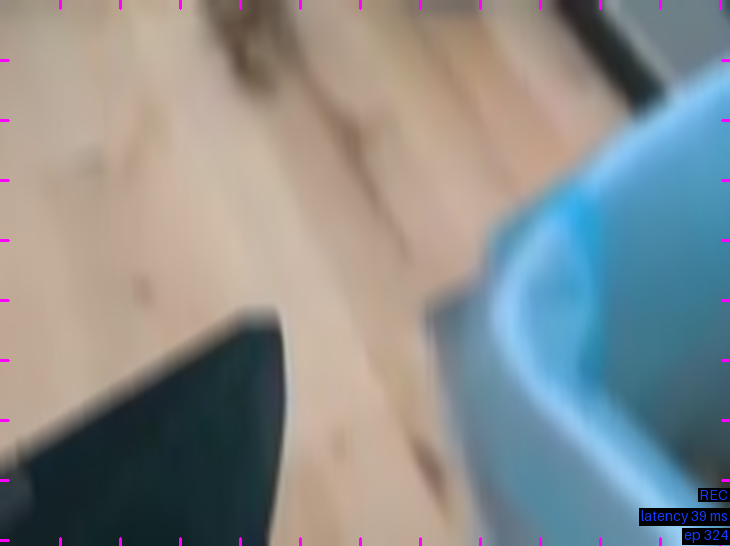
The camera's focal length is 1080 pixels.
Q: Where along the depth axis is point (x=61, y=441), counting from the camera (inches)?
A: 3.3
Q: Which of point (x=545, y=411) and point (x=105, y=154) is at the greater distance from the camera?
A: point (x=105, y=154)
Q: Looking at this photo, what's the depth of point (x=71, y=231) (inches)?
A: 23.2
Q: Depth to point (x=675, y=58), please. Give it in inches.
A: 74.1
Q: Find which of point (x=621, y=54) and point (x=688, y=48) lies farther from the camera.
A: point (x=688, y=48)
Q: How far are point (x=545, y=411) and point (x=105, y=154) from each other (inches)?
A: 18.0
